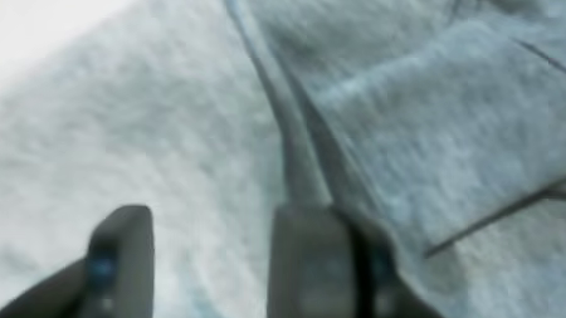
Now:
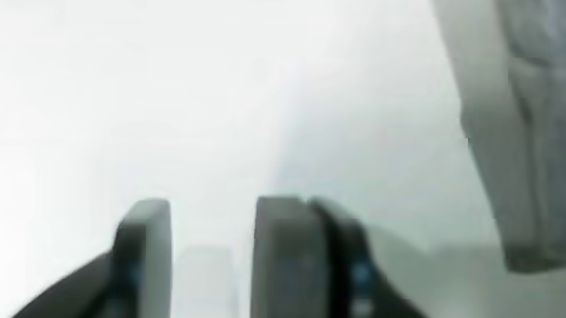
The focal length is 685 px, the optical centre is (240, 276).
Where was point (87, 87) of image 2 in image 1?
out of view
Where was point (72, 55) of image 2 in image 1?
out of view
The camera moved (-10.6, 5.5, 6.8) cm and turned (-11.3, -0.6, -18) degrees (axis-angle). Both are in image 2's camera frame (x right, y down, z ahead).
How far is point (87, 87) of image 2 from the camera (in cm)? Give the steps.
In image 1: out of view, so can't triangulate
Depth ≈ 15.3 cm
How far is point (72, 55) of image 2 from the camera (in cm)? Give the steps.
In image 1: out of view, so can't triangulate
Depth ≈ 15.2 cm
